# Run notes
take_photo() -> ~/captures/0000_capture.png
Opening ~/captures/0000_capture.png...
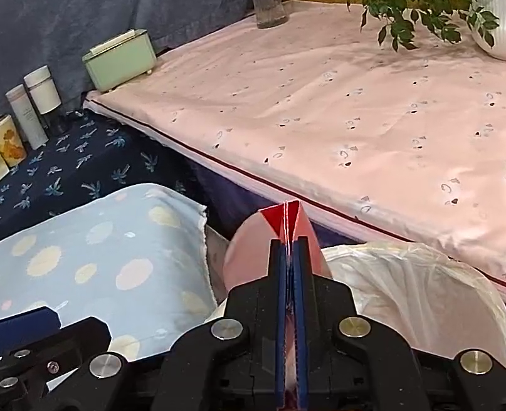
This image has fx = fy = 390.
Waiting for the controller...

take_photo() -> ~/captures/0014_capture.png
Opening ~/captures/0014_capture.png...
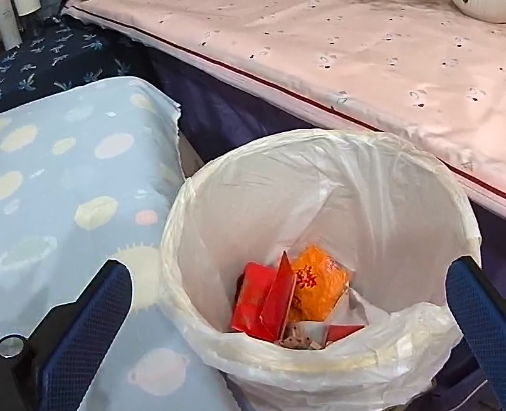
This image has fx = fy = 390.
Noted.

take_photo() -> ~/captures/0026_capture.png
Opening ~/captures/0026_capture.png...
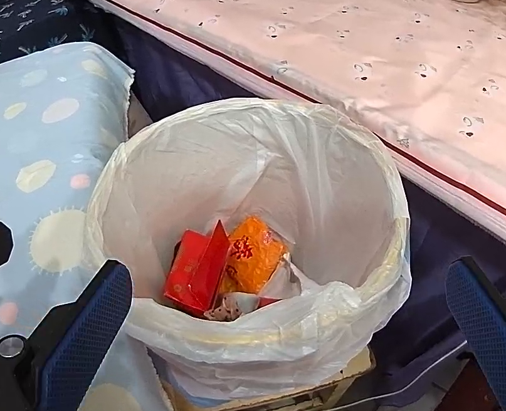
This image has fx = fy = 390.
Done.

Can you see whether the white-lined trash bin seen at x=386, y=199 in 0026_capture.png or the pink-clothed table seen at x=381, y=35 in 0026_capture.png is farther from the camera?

The pink-clothed table.

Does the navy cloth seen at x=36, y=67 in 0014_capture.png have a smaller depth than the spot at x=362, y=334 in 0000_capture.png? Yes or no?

No.

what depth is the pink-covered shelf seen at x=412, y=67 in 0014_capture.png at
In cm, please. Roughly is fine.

42 centimeters.

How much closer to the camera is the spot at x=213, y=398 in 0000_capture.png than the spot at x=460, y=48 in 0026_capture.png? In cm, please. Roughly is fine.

34 centimeters.

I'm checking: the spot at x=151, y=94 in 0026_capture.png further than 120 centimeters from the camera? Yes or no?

No.

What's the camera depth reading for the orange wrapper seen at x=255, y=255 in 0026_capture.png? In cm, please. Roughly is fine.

43 centimeters.

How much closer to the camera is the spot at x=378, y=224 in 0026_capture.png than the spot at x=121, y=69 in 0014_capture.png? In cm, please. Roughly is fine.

56 centimeters.

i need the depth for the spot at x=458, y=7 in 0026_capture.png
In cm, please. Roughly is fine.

51 centimeters.

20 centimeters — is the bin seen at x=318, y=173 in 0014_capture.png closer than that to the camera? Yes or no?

No.

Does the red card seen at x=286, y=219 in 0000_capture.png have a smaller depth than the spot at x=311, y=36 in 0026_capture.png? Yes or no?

Yes.

